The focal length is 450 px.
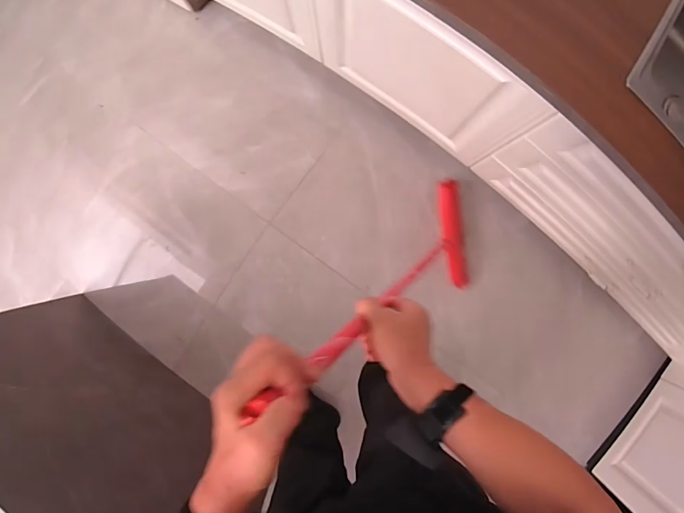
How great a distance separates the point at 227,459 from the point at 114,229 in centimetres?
130.8

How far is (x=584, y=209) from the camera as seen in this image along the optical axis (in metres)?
0.907

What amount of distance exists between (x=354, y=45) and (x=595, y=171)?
2.036ft

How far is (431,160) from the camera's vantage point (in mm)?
1329

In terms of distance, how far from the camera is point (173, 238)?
1416mm

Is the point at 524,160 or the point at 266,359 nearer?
the point at 266,359

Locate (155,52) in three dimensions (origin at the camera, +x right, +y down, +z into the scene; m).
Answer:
(-0.663, -0.729, 1.382)

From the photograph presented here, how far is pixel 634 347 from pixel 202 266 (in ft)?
5.064

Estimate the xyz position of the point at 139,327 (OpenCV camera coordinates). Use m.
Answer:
(-0.663, 0.221, 1.350)

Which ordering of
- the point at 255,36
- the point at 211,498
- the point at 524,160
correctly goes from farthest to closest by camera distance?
the point at 255,36 → the point at 524,160 → the point at 211,498

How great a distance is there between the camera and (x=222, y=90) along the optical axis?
138.0cm

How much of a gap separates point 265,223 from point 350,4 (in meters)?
0.766

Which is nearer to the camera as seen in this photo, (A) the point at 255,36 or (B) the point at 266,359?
(B) the point at 266,359

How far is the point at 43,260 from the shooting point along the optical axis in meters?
1.370

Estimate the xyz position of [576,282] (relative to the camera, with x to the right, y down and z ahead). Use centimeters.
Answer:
(76.7, 7.6, 133.0)

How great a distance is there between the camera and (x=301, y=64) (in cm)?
135.0

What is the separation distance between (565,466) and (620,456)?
122.6 cm

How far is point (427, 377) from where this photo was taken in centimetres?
46.3

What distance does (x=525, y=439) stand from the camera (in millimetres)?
395

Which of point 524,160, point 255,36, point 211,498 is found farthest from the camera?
point 255,36

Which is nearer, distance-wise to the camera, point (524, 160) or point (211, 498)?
point (211, 498)

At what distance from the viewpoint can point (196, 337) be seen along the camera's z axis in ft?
4.589

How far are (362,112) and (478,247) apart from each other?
55.2cm
